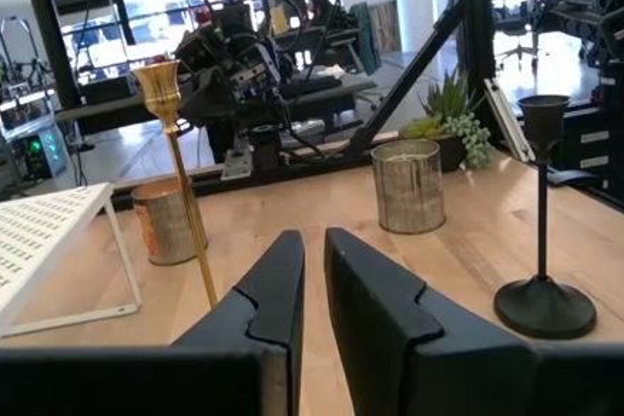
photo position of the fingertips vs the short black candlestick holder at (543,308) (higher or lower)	higher
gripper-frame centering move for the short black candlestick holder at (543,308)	right 0.205 metres; down 0.170 metres
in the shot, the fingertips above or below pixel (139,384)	above
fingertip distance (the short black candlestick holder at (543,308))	0.332 metres
